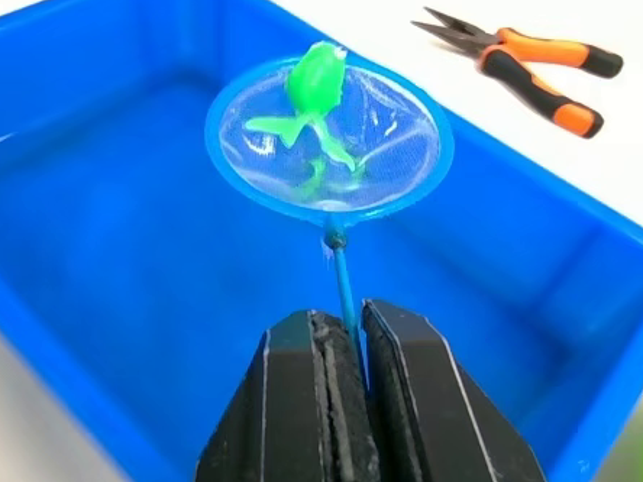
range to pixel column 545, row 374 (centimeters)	23.6
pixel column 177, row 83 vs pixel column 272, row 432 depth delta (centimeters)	26.8
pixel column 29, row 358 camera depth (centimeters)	15.7
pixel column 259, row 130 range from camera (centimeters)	17.0
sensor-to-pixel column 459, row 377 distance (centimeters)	6.9
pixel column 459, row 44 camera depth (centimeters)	41.8
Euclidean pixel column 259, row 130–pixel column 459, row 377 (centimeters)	11.8
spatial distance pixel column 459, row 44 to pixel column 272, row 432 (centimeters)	40.6
